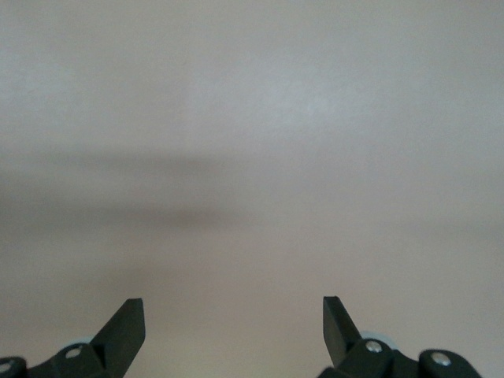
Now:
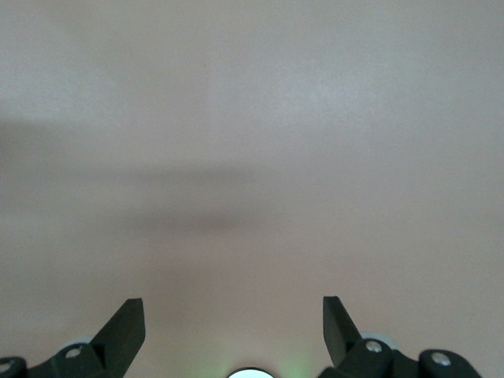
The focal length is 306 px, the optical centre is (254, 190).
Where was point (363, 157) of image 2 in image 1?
[355, 185]
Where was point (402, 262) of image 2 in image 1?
[389, 300]
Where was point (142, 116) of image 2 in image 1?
[97, 120]
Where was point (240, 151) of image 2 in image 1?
[216, 170]
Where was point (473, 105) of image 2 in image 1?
[473, 135]
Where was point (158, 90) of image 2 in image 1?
[119, 91]
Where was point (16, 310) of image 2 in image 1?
out of view
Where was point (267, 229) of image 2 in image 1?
[242, 261]
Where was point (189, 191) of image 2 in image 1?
[152, 214]
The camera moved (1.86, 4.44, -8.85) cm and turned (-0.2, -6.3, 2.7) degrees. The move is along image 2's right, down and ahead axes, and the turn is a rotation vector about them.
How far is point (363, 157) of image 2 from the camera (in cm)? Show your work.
Match in image 1: (355, 185)
Lens distortion: small
With the camera's turn undone = (355, 185) rotated by (0.2, 6.3, -2.7) degrees = (393, 178)
Parallax in x = 393 - 363 = 30 px
Pixels from centre = 393 - 254 = 139 px
Depth = (focal length · move right - pixels from centre · move ahead) / parallax = (306 · 1.86 - 139 · (-8.85)) / 30 = (569.16 - (-1230.15)) / 30 = 1799.31 / 30 = 60.0 cm
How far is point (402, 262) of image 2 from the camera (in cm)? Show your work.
Match in image 1: (389, 300)
Lens distortion: small
With the camera's turn undone = (389, 300) rotated by (0.2, 6.3, -2.7) degrees = (437, 298)
Parallax in y = 298 - 262 = 36 px
Pixels from centre = 298 - 190 = 108 px
Depth = (focal length · move down - pixels from centre · move ahead) / parallax = (306 · 4.44 - 108 · (-8.85)) / 36 = (1358.64 - (-955.8)) / 36 = 2314.44 / 36 = 64.3 cm
